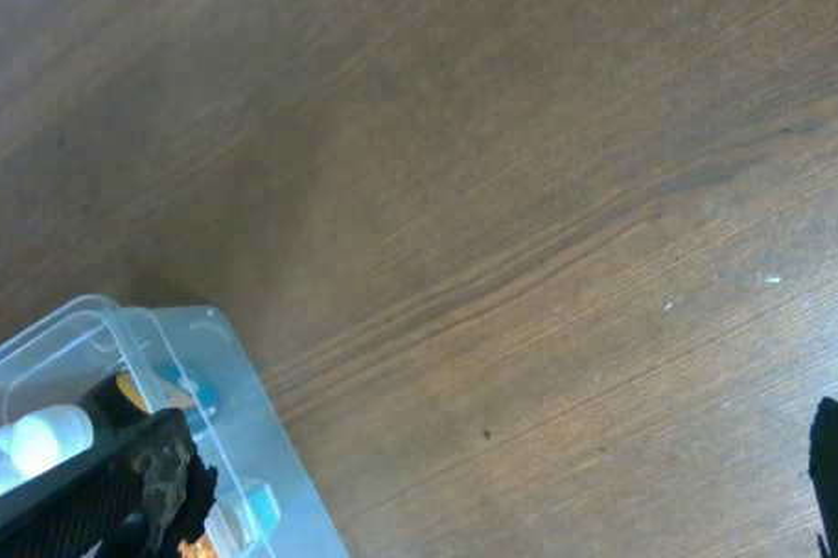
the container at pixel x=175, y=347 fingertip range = 0.29 meters
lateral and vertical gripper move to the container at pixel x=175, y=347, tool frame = left 0.17 meters, down 0.13 meters
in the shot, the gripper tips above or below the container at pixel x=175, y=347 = below
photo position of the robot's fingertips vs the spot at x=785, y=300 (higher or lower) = lower
